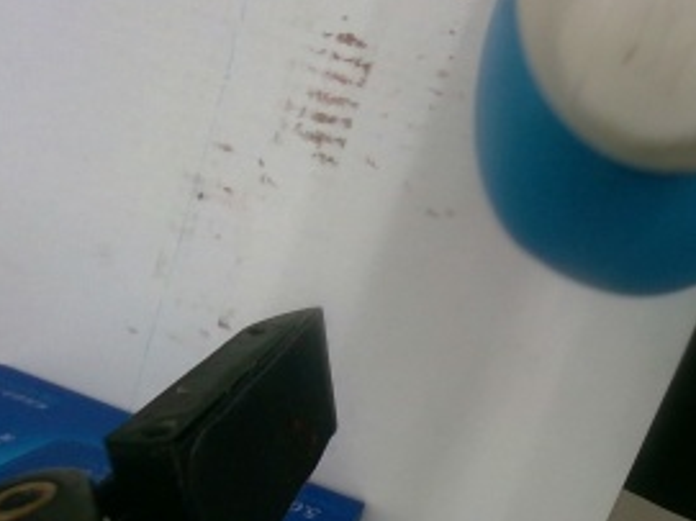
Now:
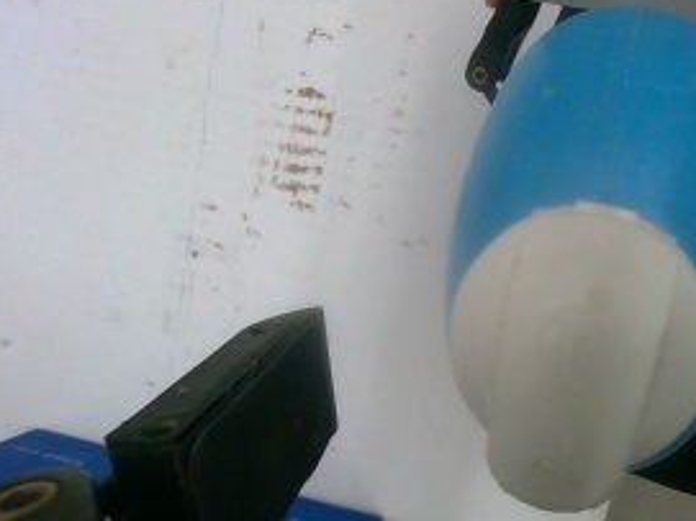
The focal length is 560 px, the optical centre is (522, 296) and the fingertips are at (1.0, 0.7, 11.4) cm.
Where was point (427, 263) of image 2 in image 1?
[452, 236]
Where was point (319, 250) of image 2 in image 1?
[336, 208]
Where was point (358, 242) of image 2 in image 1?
[379, 205]
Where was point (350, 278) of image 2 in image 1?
[366, 242]
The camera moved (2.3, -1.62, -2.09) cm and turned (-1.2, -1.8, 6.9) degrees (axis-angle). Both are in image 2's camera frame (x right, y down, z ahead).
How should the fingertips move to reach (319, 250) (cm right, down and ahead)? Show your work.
Same point in image 1: (336, 208)
Lens distortion: small
Without the rotation = (336, 208) rotated by (1.2, 1.8, -6.9) degrees = (345, 219)
Shift in y = 219 - 250 = -31 px
Pixels from centre = 219 - 296 = -77 px
Depth = (focal length * move down - pixels from centre * move ahead) / shift = (560 * (-1.62) - (-77) * (-2.09)) / (-31) = (-907.2 - 160.93) / (-31) = -1068.13 / (-31) = 34.5 cm
Right of the camera = (x - centre x) * depth / focal length = (319 - 522) * 34.5 / 560 = -12.5 cm
Down from the camera = (y - centre y) * depth / focal length = (250 - 296) * 34.5 / 560 = -2.8 cm
Offset = (right, down, depth) - fingertips = (-12.5, -2.8, 34.5) - (1.0, 0.7, 11.4) = (-13.5, -3.5, 23.1) cm
Between the fingers? no
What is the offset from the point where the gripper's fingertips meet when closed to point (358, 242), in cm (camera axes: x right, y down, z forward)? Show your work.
Same point in image 1: (379, 205)
Lens distortion: small
Without the rotation = (379, 205) rotated by (1.2, 1.8, -6.9) degrees = (387, 210)
Shift in y = 210 - 242 = -32 px
Pixels from centre = 210 - 296 = -86 px
Depth = (focal length * move down - pixels from centre * move ahead) / shift = (560 * (-1.62) - (-86) * (-2.09)) / (-32) = (-907.2 - 179.74) / (-32) = -1086.94 / (-32) = 34.0 cm
Right of the camera = (x - centre x) * depth / focal length = (358 - 522) * 34.0 / 560 = -10.0 cm
Down from the camera = (y - centre y) * depth / focal length = (242 - 296) * 34.0 / 560 = -3.3 cm
Offset = (right, down, depth) - fingertips = (-10.0, -3.3, 34.0) - (1.0, 0.7, 11.4) = (-11.0, -4.0, 22.6) cm
Between the fingers? no
